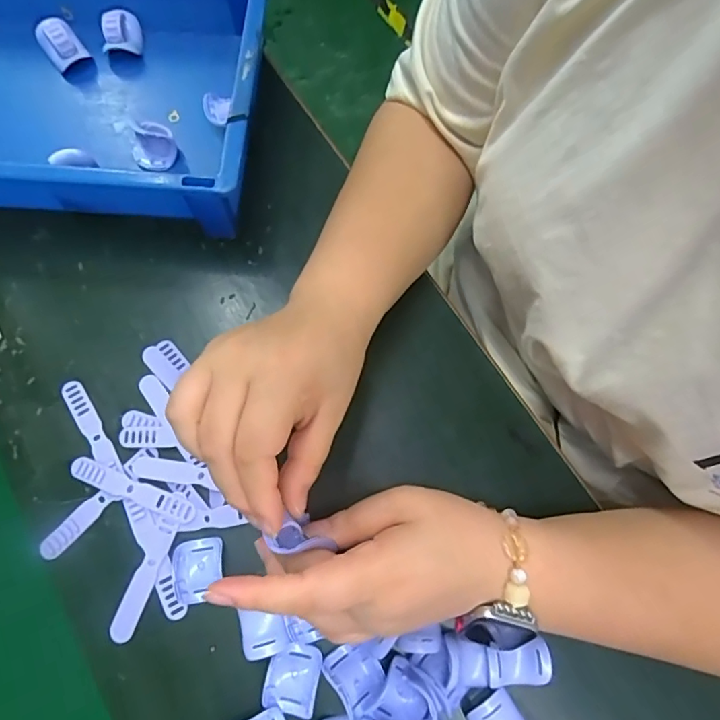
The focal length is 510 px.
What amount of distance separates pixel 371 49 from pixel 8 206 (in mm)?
1364

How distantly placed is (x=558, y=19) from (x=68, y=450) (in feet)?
1.27

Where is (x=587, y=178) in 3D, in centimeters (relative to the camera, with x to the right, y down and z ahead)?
(10.7, -8.5, 23.8)

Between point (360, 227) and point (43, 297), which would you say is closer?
point (360, 227)

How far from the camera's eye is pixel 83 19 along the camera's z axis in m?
0.43

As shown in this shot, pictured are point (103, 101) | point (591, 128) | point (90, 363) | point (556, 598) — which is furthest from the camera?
point (103, 101)

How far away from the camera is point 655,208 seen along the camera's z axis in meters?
0.23

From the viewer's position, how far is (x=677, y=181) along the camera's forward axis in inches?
8.70

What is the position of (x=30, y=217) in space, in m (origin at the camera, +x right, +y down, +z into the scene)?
(-0.257, -0.112, 0.395)

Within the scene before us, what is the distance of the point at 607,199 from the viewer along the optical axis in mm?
234

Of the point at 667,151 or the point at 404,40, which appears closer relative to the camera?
the point at 667,151

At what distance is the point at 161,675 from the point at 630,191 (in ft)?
1.24

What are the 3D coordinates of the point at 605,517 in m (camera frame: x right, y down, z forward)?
(0.151, 0.097, 0.311)

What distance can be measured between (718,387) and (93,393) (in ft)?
1.24

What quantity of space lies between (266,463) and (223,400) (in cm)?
3.6

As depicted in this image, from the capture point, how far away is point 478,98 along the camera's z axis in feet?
1.04

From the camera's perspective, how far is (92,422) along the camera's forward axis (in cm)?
35.7

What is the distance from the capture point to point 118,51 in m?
0.42

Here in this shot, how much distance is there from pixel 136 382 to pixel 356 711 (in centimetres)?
25.8

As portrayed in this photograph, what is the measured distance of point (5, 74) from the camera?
1.448 ft

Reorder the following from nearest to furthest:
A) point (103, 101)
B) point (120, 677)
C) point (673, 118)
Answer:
point (673, 118)
point (120, 677)
point (103, 101)

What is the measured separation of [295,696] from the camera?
307mm

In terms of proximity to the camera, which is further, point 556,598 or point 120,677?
point 120,677
